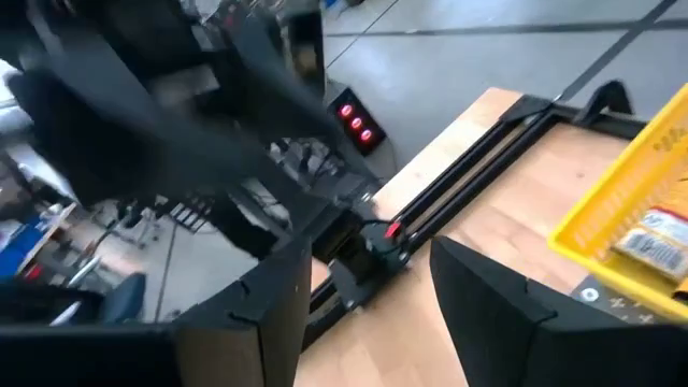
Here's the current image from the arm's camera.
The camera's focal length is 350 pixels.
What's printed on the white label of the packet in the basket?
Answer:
A barcode and small text.
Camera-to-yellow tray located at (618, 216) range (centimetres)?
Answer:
21.8
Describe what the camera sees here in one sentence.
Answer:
Two black gripper fingers are over a light wooden tabletop with black rails, a yellow plastic basket holding packaged items on the right, and a blurry cluttered workshop behind.
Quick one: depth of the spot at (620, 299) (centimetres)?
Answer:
22.0
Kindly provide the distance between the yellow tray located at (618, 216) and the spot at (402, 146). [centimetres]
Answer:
218.5
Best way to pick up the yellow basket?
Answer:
Grip its rim and keep it level.
